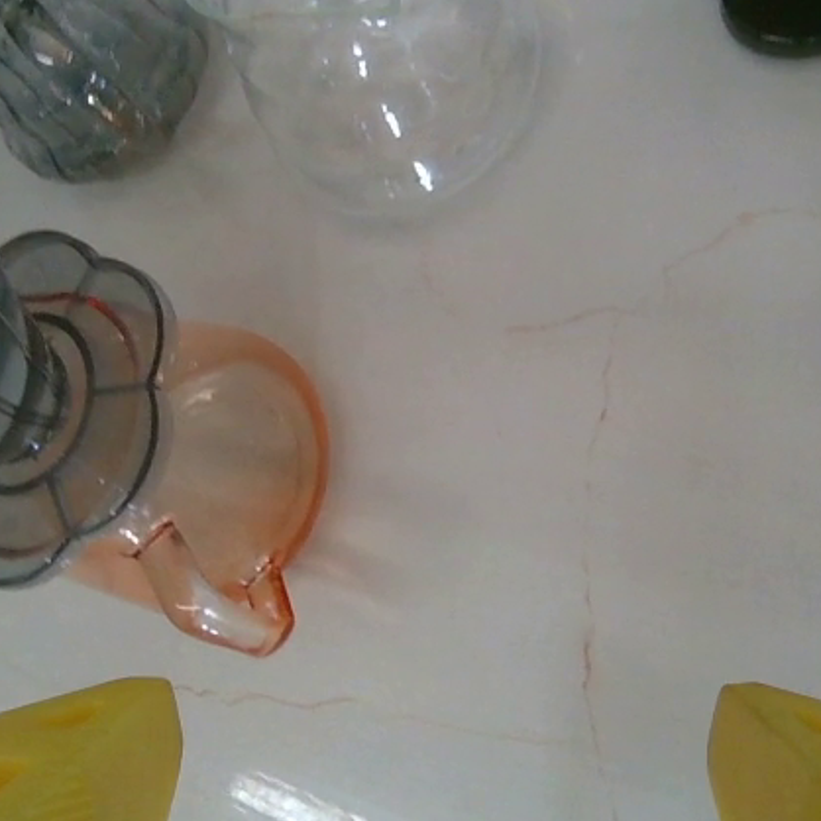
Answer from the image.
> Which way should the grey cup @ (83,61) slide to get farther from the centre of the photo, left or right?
left
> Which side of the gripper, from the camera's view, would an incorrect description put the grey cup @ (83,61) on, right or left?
right
